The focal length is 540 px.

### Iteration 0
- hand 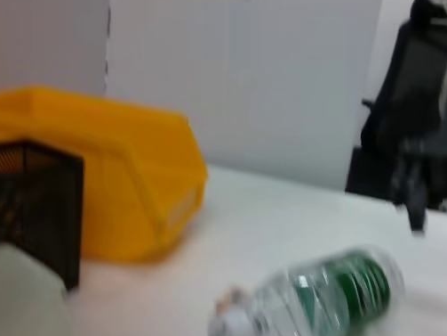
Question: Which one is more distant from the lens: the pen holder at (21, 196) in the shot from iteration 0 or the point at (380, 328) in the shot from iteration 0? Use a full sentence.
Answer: Of the two, the pen holder at (21, 196) in the shot from iteration 0 and the point at (380, 328) in the shot from iteration 0, the farther is the point at (380, 328) in the shot from iteration 0.


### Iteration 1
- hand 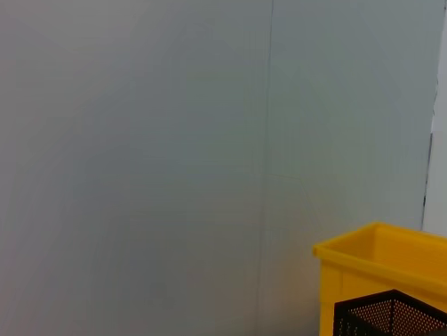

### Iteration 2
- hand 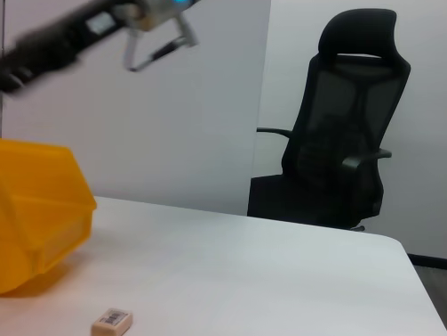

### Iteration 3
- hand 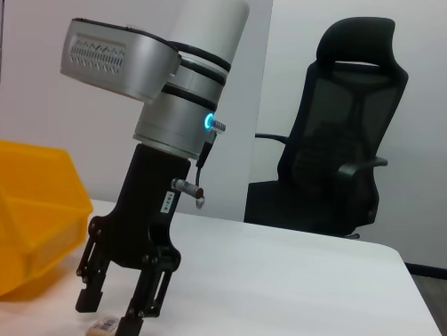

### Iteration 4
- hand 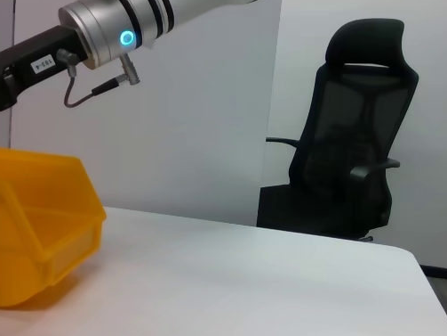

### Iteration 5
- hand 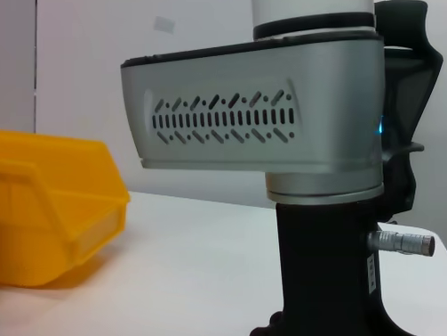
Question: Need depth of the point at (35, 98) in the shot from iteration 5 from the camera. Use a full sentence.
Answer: From the lens, the point at (35, 98) in the shot from iteration 5 is about 863 mm away.

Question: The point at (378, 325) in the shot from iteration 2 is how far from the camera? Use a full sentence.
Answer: Measured from the camera, the point at (378, 325) in the shot from iteration 2 is 514 mm away.

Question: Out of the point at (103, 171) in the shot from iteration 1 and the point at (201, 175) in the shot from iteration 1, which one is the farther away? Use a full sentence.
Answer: Of the point at (103, 171) in the shot from iteration 1 and the point at (201, 175) in the shot from iteration 1, the camera is farther from the point at (201, 175) in the shot from iteration 1.

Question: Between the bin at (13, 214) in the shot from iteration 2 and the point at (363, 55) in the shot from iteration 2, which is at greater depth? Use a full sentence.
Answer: Of the pair the bin at (13, 214) in the shot from iteration 2 and the point at (363, 55) in the shot from iteration 2, the one farther out is the point at (363, 55) in the shot from iteration 2.

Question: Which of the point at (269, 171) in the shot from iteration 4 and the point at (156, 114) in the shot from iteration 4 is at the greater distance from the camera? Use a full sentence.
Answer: Of the point at (269, 171) in the shot from iteration 4 and the point at (156, 114) in the shot from iteration 4, the one farther from the camera is the point at (269, 171) in the shot from iteration 4.

